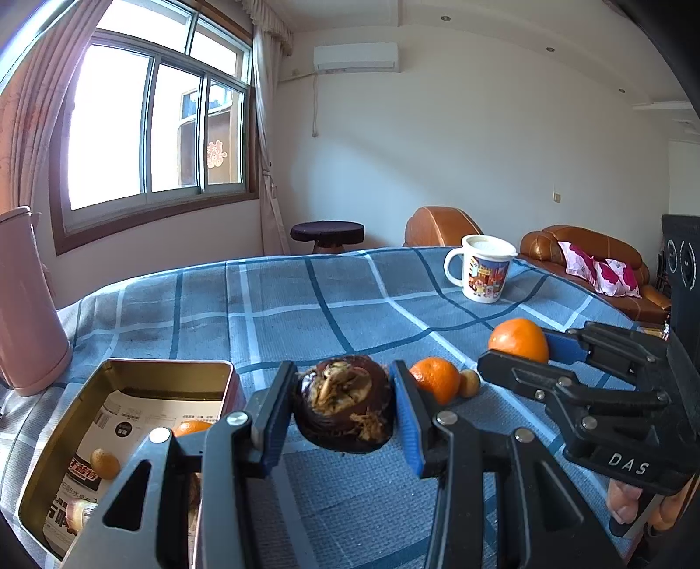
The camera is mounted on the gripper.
> how far away is the spot at column 359, row 516 from the camera in this shot
Use cm. Leave out the unit.
12.3
> Distance between the spot at column 210, row 444 and the spot at column 229, row 341 please
Use cm. Leave out the unit.
24.6
> Is the spot at column 513, row 219 in front of the spot at column 229, row 341, as seen from the camera?
nope
> is the spot at column 210, row 444 further away than 4 centimeters from cam
yep
